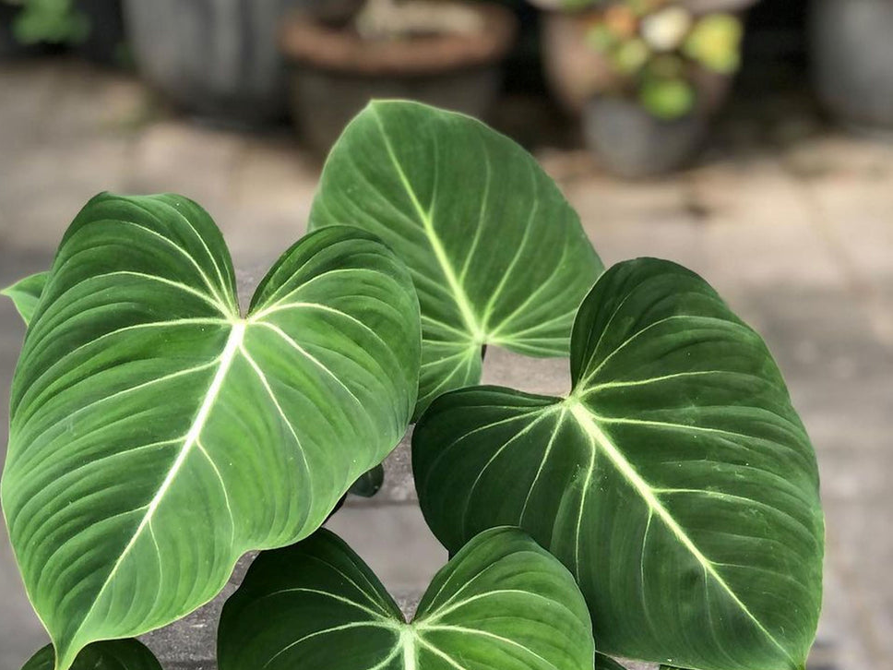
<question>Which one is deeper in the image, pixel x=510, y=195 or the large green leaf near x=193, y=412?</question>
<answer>pixel x=510, y=195</answer>
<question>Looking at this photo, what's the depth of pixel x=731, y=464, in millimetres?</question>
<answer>1154</answer>
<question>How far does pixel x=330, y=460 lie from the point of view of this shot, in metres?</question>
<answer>1.100</answer>
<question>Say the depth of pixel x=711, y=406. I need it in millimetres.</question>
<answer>1157</answer>
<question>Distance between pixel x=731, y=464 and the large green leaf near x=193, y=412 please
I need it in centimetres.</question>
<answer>27.6</answer>
